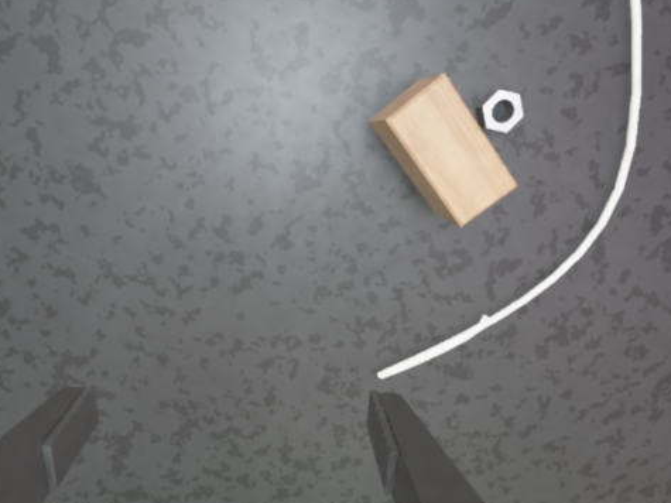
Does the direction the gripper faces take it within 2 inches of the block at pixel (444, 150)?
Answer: No
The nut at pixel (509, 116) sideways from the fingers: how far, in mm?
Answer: Looks like 132 millimetres right.
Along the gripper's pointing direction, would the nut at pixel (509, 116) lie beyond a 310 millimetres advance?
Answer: No
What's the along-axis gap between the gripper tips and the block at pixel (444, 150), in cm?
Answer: Around 12.5 centimetres to go.
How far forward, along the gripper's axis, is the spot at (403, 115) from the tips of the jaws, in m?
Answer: Roughly 0.124 metres ahead of the tips.
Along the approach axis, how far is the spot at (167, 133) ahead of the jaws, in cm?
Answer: About 16.5 centimetres, forward only.
